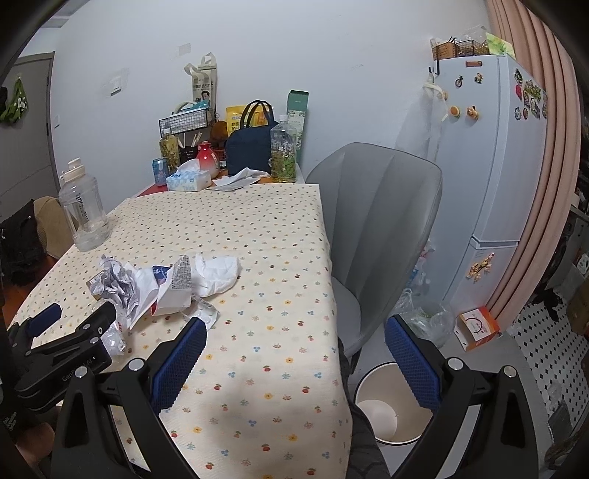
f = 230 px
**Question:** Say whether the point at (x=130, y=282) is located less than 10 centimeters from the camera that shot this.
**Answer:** no

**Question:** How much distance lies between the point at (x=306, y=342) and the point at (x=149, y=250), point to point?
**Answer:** 356 millimeters

